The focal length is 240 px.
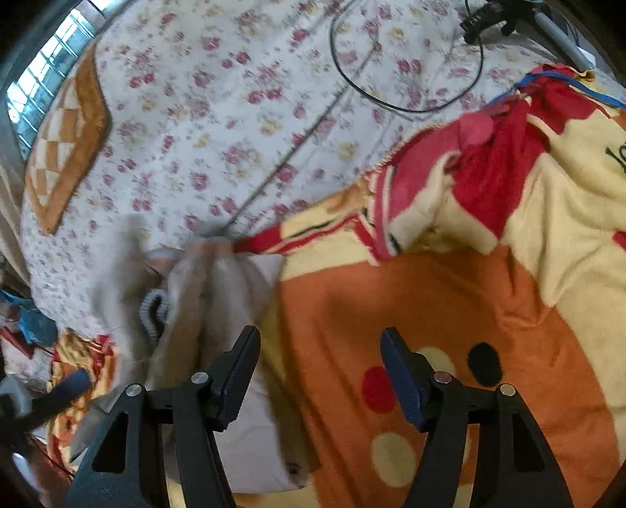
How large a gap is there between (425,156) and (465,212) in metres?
0.069

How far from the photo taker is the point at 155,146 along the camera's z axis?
0.932 ft

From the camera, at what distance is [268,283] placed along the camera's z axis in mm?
252

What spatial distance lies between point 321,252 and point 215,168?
0.183 metres

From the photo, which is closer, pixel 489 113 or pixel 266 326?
pixel 489 113

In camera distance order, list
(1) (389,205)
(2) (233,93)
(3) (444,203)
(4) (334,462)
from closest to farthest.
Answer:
(4) (334,462)
(3) (444,203)
(1) (389,205)
(2) (233,93)

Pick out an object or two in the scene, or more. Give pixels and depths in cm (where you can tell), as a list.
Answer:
- orange checked pillow [66,145]
- floral sheet [234,117]: 26.0 cm
- beige-grey garment [218,297]

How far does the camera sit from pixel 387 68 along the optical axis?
21.5 centimetres

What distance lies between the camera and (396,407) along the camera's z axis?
0.134 meters

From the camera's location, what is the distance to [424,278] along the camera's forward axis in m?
0.186

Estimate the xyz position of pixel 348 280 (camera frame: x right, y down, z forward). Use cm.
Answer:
(2.8, 1.2, 22.0)

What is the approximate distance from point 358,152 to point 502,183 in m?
0.183

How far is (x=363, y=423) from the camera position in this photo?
0.135 meters

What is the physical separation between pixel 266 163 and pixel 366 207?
13.5cm

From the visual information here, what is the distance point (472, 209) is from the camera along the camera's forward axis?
154 mm

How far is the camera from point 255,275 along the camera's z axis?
0.246 metres

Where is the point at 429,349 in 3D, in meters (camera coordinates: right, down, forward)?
(0.079, 0.058, 0.150)

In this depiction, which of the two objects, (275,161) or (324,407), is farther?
(275,161)
